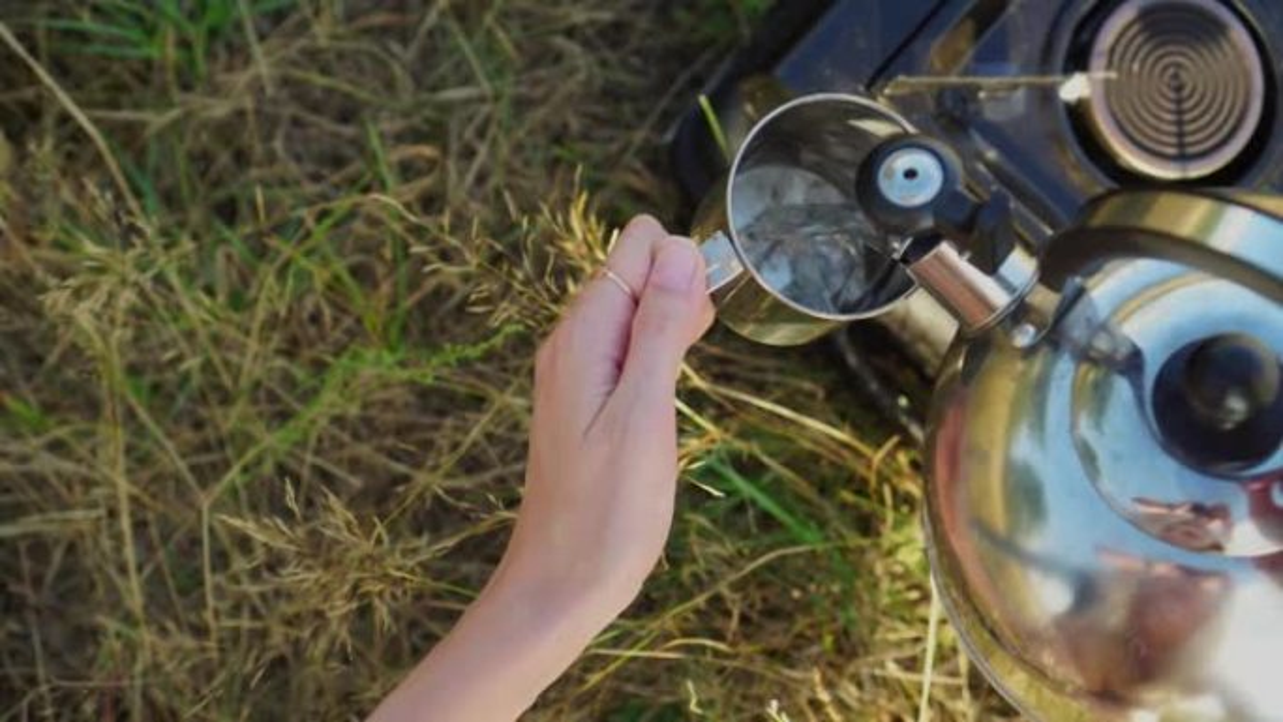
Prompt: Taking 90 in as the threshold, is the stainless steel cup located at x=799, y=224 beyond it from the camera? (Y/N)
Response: N

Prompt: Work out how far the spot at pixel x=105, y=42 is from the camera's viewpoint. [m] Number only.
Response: 1.270

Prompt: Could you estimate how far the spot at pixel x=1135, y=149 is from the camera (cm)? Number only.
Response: 106.6

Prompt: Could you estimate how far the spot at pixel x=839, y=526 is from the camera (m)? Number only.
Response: 1.223

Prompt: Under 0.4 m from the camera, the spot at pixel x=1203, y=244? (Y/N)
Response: N

